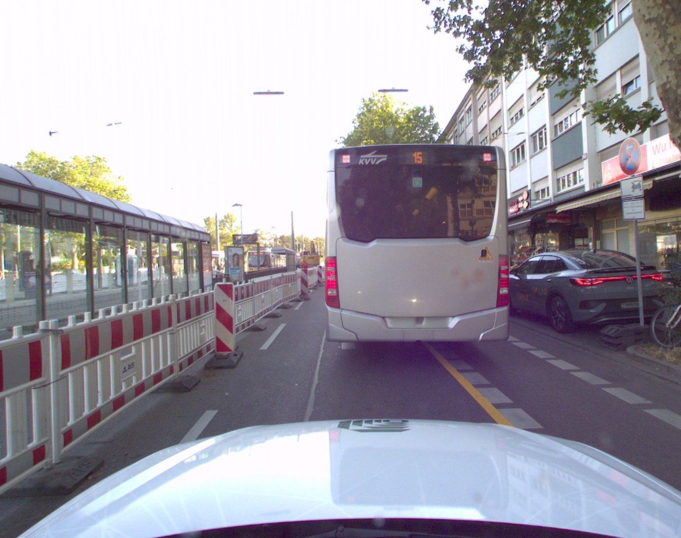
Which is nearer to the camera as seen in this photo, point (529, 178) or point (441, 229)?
point (441, 229)

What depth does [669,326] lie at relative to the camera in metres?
6.04

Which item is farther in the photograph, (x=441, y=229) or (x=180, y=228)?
(x=180, y=228)

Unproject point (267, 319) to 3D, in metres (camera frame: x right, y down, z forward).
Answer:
(-1.82, 1.26, 11.35)

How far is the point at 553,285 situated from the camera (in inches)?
330

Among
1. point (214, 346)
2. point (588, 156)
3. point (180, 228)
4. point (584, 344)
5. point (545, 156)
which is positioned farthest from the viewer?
point (545, 156)

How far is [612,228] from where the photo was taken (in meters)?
17.1

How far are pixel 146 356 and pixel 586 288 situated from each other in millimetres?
7069

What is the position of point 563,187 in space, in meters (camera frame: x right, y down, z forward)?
(11.22, -4.03, 20.81)

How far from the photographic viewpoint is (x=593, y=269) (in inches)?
295

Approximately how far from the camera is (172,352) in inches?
211

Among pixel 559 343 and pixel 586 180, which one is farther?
pixel 586 180

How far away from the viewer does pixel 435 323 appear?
573 centimetres

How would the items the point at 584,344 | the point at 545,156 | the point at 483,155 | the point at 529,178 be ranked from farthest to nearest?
the point at 529,178 > the point at 545,156 > the point at 584,344 > the point at 483,155

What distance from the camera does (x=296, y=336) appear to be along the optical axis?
8.67 metres

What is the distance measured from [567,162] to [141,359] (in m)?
20.9

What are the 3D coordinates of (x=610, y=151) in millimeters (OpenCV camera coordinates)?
(11190, -4810, 17007)

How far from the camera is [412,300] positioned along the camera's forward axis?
5.73 metres

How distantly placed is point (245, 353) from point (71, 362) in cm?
374

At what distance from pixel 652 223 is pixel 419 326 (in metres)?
13.5

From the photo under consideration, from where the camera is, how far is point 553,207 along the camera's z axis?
1756cm

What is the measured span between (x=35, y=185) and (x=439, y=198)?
6.30 m

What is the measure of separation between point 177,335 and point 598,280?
6906 millimetres
